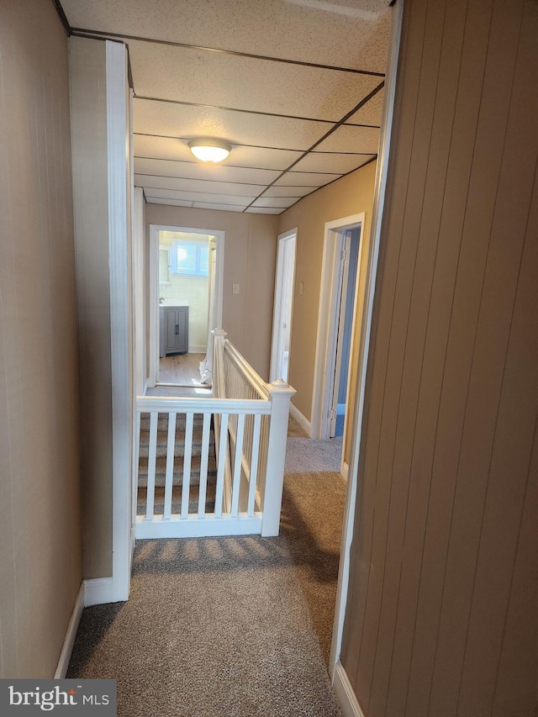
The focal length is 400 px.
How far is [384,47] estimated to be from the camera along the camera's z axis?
4.60ft

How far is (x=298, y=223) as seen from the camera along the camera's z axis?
434 cm

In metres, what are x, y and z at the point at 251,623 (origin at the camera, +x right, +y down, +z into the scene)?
(-0.07, 1.13, 1.70)

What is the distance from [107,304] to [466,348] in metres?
1.30

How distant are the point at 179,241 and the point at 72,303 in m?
6.56

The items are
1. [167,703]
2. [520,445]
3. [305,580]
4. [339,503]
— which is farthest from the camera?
[339,503]

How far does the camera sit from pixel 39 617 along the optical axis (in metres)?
1.13

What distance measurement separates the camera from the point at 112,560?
1.74 metres

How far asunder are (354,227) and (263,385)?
160 cm

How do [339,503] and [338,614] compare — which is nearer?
[338,614]

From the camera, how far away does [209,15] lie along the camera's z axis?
1274mm

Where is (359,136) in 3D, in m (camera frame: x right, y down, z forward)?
(0.52, -1.27, 2.27)

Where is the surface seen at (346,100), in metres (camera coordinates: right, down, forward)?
(0.36, -1.18, 1.81)

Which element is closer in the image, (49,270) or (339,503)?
(49,270)

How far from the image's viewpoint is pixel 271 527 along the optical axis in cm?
229

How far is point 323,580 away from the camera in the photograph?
1.97 metres

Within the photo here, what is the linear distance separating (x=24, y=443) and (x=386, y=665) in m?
1.17

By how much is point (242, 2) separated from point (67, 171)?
781 millimetres

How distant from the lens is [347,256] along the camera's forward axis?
3.54m

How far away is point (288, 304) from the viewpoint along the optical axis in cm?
527

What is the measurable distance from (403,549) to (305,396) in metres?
2.97

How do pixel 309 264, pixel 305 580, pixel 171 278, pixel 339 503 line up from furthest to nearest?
pixel 171 278
pixel 309 264
pixel 339 503
pixel 305 580
